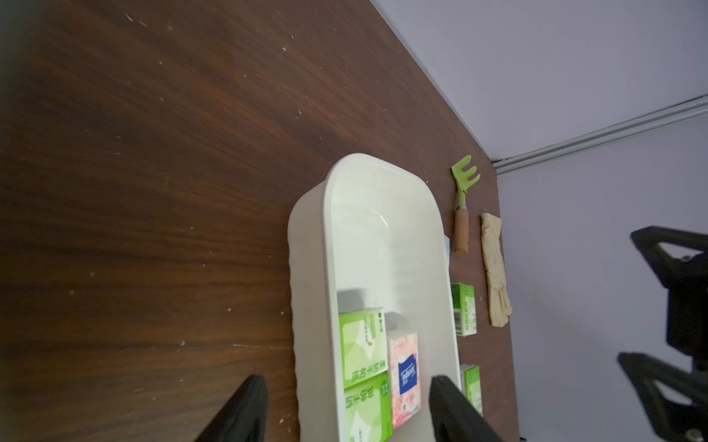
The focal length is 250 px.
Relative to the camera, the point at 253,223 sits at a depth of 185 millimetres.
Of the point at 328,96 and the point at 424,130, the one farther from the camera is the point at 424,130.
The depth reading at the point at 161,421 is 133 millimetres.
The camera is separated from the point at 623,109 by 561 millimetres.
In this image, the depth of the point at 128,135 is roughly 139 millimetres.
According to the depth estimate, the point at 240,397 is 79 millimetres from the camera.
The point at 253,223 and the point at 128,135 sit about 83 millimetres from each other.
